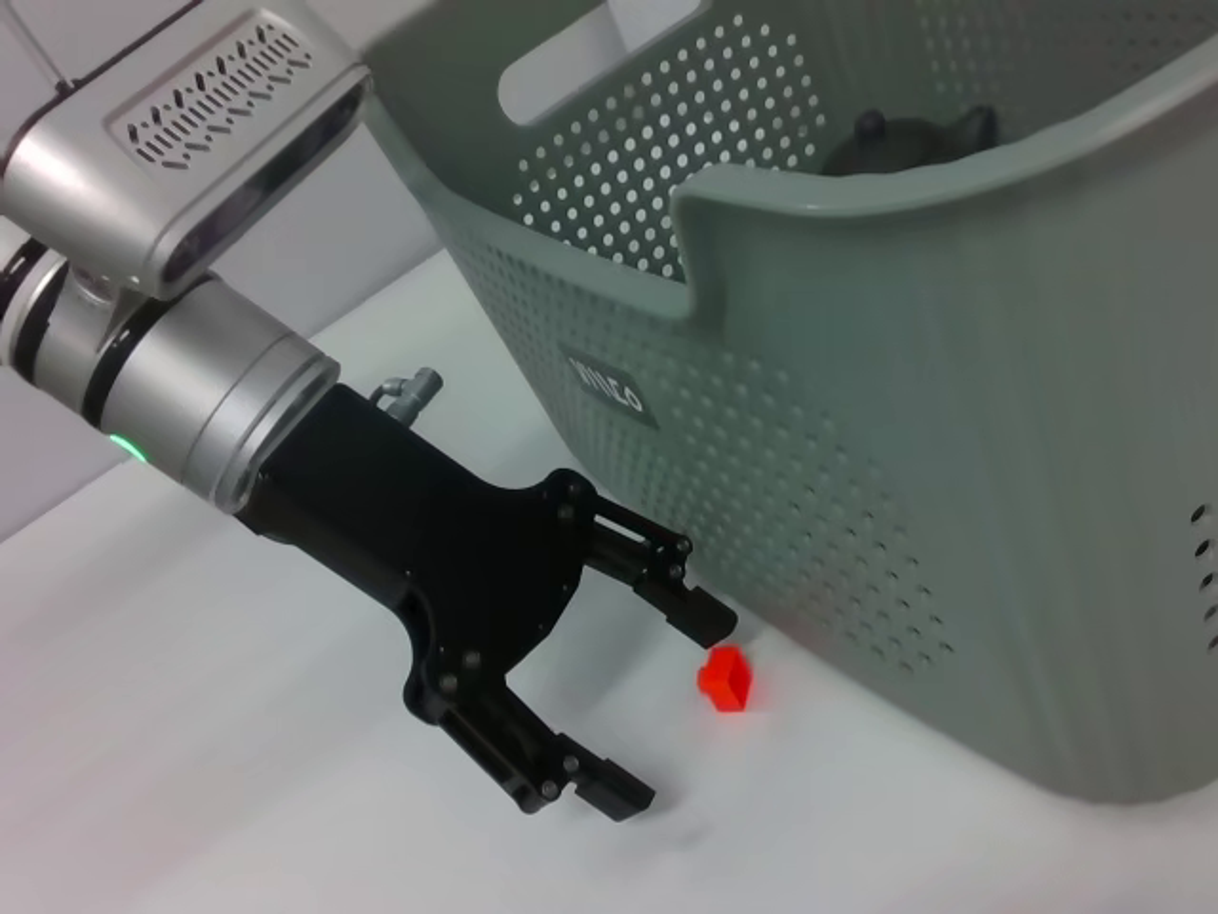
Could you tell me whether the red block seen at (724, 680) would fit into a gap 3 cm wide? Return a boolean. True
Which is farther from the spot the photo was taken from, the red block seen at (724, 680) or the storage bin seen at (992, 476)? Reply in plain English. The red block, I'd say.
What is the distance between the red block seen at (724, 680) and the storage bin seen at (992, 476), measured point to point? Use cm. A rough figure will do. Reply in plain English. Close to 17 cm.
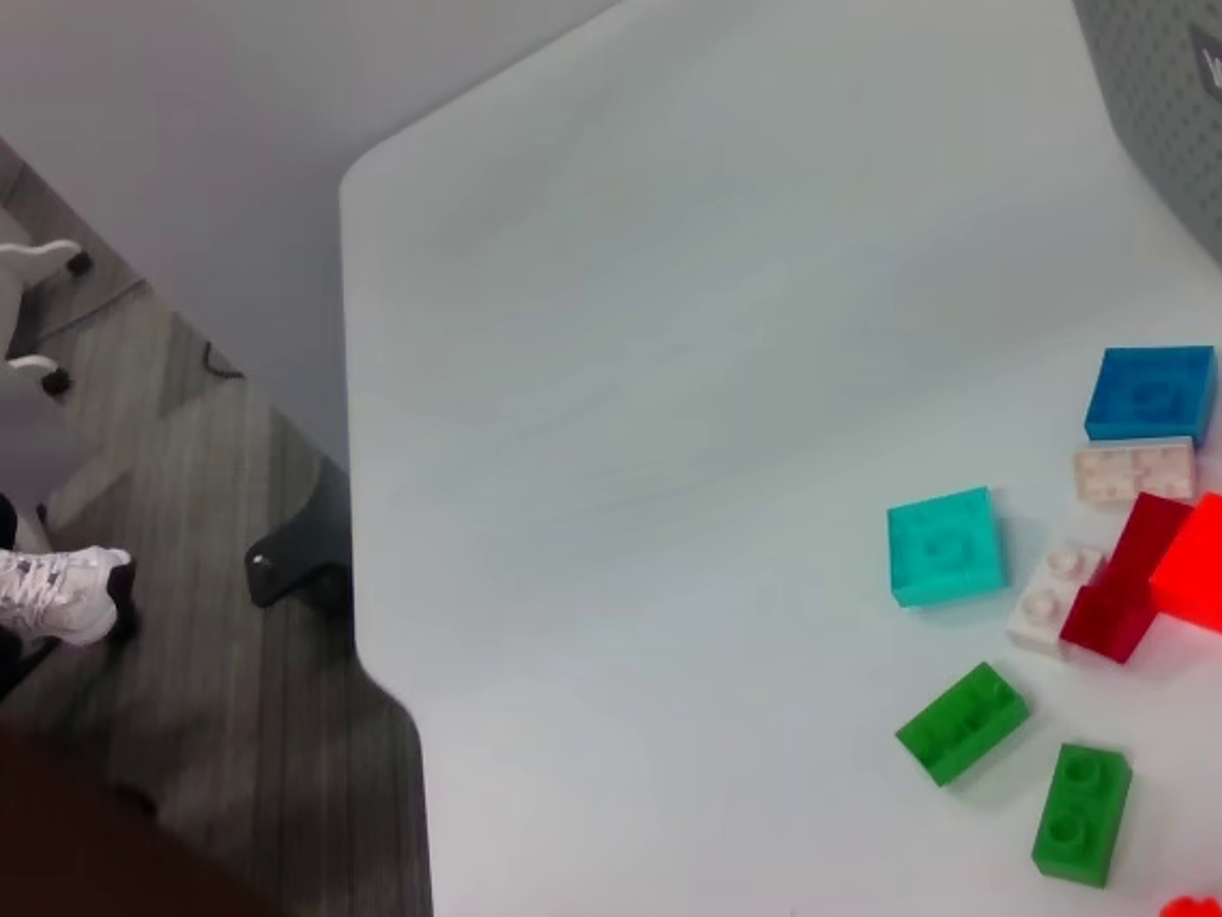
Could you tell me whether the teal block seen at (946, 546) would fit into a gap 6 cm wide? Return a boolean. True
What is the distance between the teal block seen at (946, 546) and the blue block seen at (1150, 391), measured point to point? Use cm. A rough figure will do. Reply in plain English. Close to 8 cm.
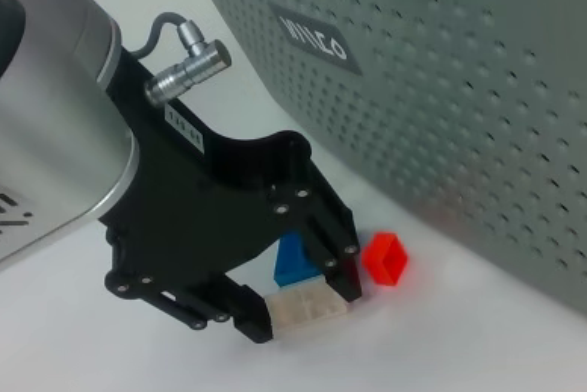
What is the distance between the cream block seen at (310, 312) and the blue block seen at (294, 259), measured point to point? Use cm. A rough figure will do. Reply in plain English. Close to 3 cm.
